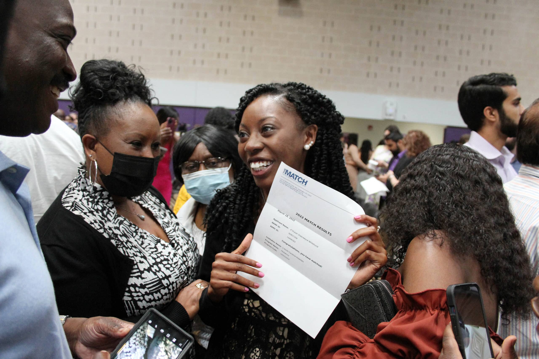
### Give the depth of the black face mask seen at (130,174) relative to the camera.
117.5 centimetres.

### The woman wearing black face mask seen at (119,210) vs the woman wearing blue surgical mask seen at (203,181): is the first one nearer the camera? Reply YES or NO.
YES.

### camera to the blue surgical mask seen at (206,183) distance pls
168.8 centimetres.

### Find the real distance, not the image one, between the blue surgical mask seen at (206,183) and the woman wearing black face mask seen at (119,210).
49.2 centimetres.

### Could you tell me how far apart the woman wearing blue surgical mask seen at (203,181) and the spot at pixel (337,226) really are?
80.5 centimetres.

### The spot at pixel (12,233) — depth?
65.7 centimetres.

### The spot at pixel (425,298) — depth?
88.9 centimetres.

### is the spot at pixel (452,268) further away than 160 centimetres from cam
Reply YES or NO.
NO.

